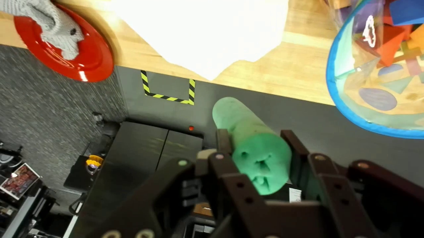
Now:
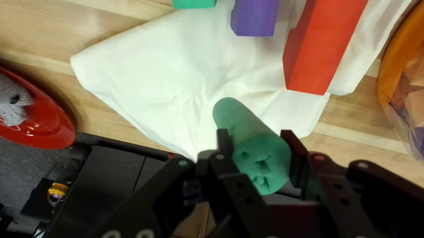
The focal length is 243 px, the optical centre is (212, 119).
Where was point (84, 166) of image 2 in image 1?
[114, 141]
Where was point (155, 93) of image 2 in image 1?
[166, 12]
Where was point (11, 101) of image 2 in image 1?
[71, 33]
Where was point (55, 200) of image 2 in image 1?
[93, 169]
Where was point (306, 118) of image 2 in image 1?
[274, 26]
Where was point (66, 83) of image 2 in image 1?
[105, 19]
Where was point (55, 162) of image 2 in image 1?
[89, 142]
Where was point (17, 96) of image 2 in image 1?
[74, 29]
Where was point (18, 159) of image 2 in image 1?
[58, 141]
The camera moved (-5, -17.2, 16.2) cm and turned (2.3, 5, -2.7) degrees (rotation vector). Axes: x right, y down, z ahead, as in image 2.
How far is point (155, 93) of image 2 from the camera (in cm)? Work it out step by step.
In image 1: (166, 12)
Lens distortion: small
Corrected for the turn = (166, 12) rotated by (-2.3, -5, 2.7) degrees = (150, 19)
Disparity in y = 19 - 93 = -74 px
Pixels from centre = 19 - 119 = -100 px
Depth = (focal length * move down - pixels from centre * move ahead) / disparity = (243 * (-17.2) - (-100) * 16.2) / (-74) = (-4179.6 - (-1620)) / (-74) = -2559.6 / (-74) = 34.6 cm
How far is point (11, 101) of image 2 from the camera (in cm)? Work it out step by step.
In image 1: (71, 33)
Lens distortion: small
Corrected for the turn = (71, 33) rotated by (-2.3, -5, 2.7) degrees = (48, 32)
Disparity in y = 32 - 101 = -69 px
Pixels from centre = 32 - 119 = -87 px
Depth = (focal length * move down - pixels from centre * move ahead) / disparity = (243 * (-17.2) - (-87) * 16.2) / (-69) = (-4179.6 - (-1409.4)) / (-69) = -2770.2 / (-69) = 40.1 cm
